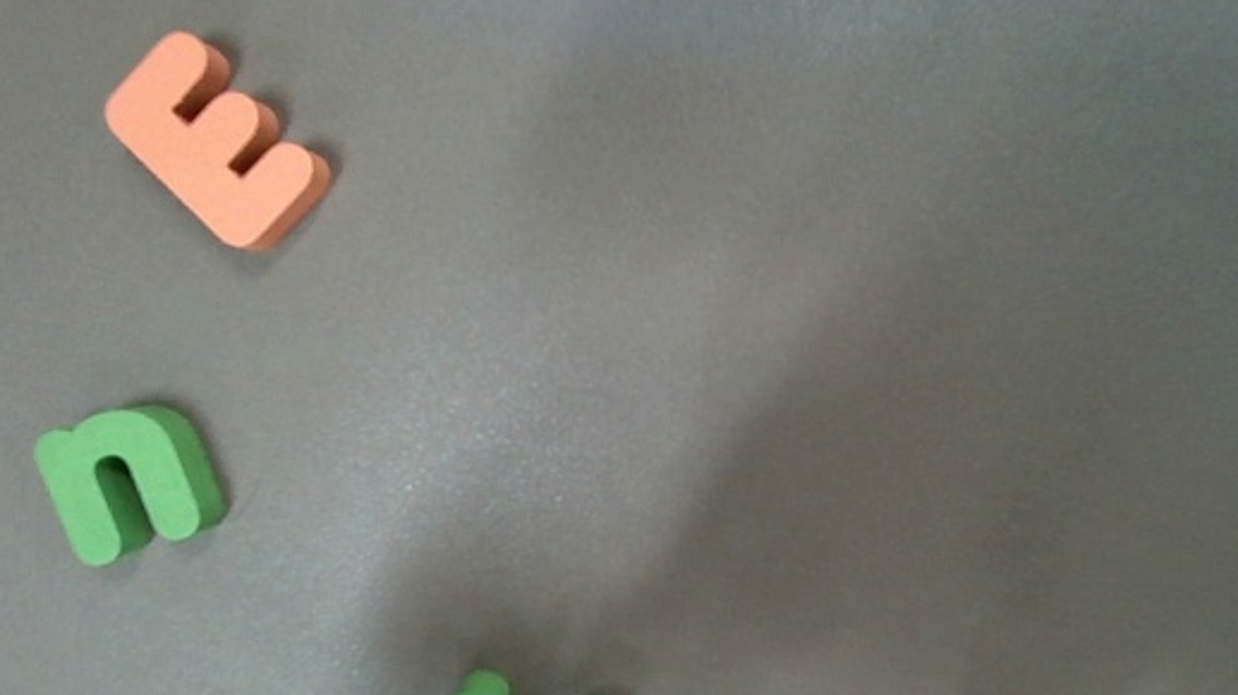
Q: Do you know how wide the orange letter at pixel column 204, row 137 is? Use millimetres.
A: 20 mm
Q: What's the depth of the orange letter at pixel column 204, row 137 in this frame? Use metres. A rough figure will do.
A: 0.15 m
